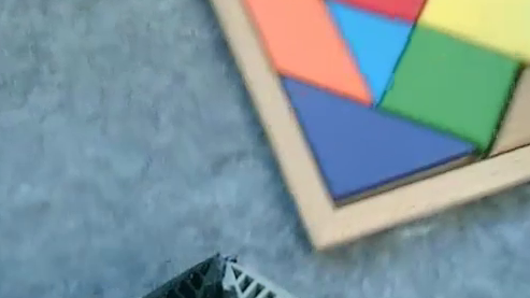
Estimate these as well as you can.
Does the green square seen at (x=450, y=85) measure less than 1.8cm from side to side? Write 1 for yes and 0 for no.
0
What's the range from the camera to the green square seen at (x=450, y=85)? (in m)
About 0.158m.
